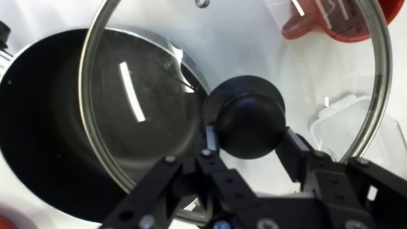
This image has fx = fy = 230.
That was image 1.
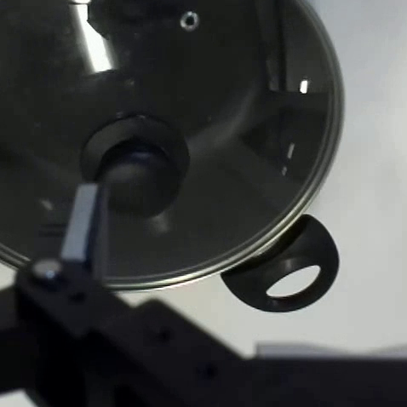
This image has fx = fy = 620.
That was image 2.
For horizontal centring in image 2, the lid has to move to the right.
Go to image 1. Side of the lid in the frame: right.
